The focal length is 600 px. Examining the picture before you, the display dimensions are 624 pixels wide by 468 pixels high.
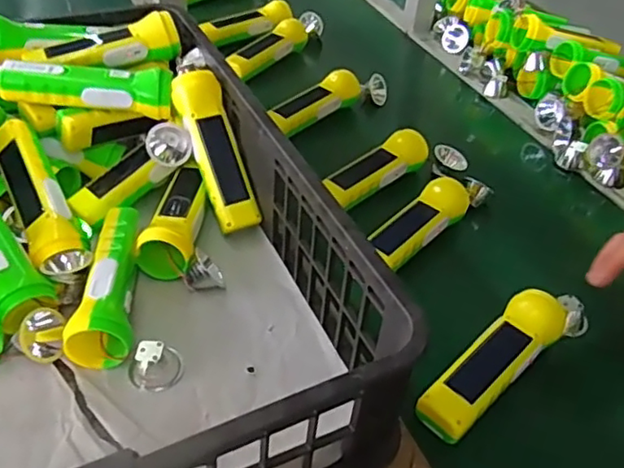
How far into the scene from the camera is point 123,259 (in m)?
0.521

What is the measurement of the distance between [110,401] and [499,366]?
0.310m

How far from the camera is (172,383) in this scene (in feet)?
1.584

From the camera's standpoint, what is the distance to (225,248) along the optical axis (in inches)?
23.21

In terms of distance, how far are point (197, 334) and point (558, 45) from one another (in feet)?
1.933

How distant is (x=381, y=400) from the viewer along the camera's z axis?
415 millimetres

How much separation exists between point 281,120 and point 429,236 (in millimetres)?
247

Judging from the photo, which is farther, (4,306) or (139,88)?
(139,88)

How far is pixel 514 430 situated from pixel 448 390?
10.6 centimetres

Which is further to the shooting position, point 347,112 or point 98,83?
point 347,112

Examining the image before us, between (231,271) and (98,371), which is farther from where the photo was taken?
(231,271)

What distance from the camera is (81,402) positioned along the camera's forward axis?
0.460 meters

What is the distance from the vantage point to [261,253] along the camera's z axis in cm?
58.6

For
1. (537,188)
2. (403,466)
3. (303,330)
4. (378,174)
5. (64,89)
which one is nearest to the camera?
(403,466)

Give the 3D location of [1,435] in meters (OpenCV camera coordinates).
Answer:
(-0.227, 0.147, 0.435)

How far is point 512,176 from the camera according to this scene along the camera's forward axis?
82.1 cm

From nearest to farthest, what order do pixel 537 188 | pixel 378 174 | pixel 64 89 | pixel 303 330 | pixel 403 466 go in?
pixel 403 466 < pixel 303 330 < pixel 64 89 < pixel 378 174 < pixel 537 188

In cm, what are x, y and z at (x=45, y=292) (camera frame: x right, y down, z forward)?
(-21.8, 4.8, 49.1)

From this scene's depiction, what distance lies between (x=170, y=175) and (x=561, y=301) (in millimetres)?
401

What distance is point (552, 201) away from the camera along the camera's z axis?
0.785m

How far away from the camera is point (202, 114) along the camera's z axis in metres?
0.585

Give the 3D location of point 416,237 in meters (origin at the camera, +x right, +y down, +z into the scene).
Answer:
(0.105, 0.004, 0.597)

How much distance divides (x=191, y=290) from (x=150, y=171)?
0.453 feet
